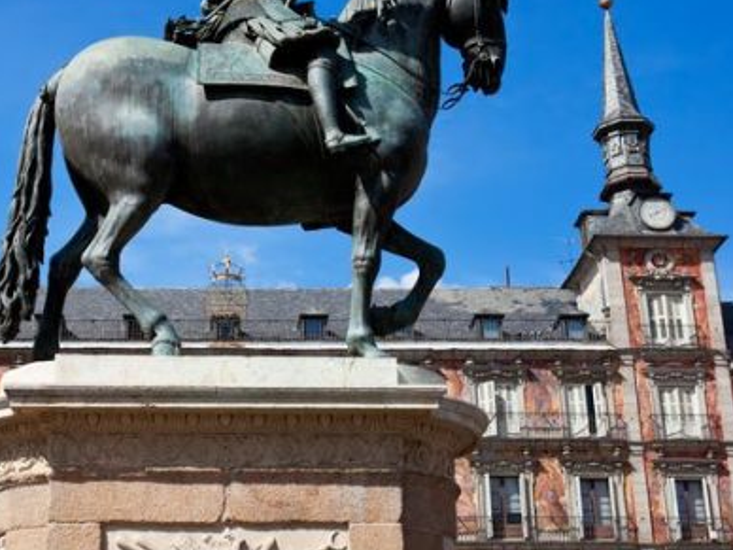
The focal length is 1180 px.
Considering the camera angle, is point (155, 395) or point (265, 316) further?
point (265, 316)

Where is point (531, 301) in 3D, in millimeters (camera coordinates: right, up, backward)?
(7039, -1127, -51648)

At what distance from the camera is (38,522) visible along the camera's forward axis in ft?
19.1

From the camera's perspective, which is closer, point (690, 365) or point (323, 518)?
point (323, 518)

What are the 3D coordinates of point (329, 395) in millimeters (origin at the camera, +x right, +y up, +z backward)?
(-186, -604, -5927)

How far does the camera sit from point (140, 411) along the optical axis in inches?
230

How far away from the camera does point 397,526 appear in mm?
5909

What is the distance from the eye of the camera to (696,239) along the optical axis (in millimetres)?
48167

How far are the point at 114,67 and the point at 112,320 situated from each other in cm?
4091

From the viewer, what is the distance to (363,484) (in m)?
5.98

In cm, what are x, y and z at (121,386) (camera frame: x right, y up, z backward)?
(-122, -56, -581)

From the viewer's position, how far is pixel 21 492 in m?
5.98

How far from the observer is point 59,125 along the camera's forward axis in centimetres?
675

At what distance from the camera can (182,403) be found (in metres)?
5.85

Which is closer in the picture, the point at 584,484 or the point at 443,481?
the point at 443,481

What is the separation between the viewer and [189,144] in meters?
6.56

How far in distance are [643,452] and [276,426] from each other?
40.9 meters

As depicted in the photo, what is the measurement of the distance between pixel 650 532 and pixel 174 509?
4058 cm

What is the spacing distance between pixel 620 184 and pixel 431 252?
151 ft

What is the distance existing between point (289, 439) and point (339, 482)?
1.07ft

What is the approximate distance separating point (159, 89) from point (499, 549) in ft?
127
